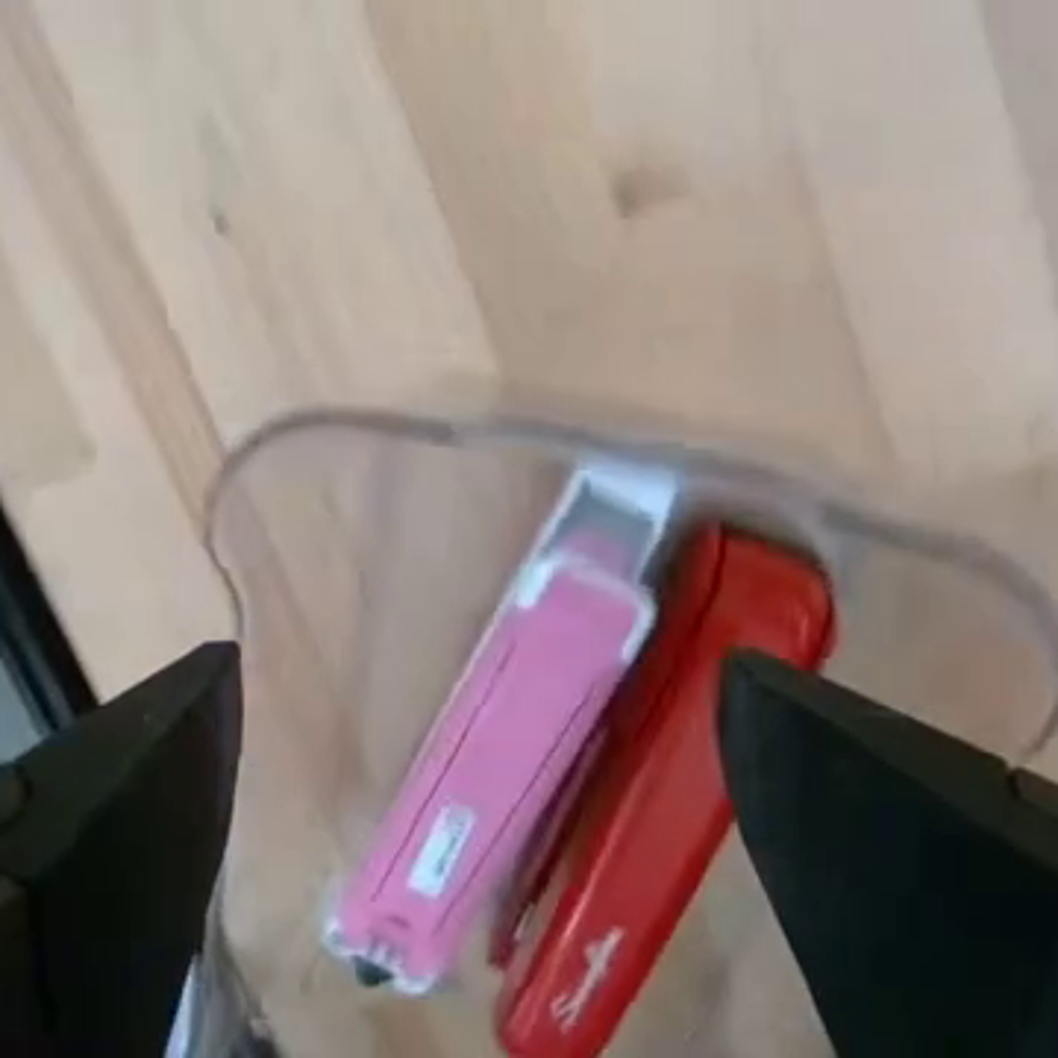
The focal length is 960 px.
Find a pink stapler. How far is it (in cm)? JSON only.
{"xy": [568, 627], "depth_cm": 24.3}
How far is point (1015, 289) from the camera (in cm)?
24.3
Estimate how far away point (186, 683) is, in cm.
9.2
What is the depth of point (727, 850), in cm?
30.7
